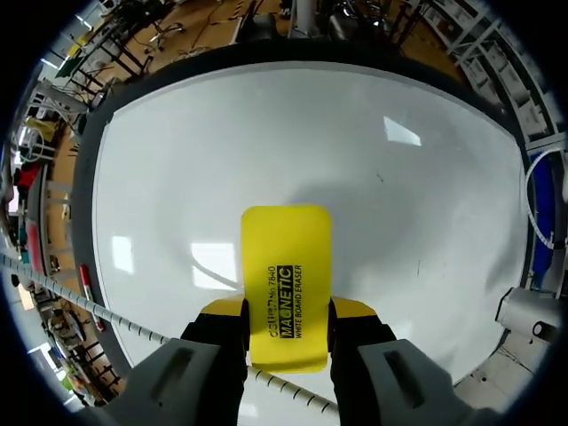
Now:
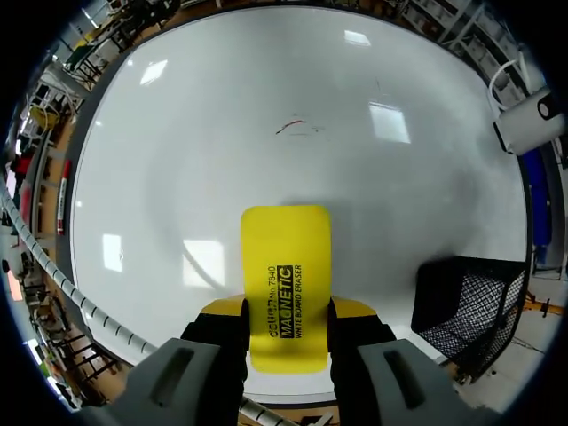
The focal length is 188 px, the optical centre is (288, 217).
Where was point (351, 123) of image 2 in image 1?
hidden
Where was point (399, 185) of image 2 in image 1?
hidden
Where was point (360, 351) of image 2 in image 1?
on the gripper
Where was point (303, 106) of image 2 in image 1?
hidden
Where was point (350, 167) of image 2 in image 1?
hidden
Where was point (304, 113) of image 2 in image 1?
hidden
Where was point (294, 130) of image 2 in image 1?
hidden
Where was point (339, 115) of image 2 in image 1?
hidden
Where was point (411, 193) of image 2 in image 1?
hidden
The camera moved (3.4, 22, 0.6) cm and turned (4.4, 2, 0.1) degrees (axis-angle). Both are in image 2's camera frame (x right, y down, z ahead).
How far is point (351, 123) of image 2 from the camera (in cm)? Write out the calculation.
Match in image 1: hidden, so can't triangulate
Depth by eye: about 14.8 cm
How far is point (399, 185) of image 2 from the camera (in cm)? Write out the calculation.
Match in image 1: hidden, so can't triangulate
Depth by eye: about 14.4 cm
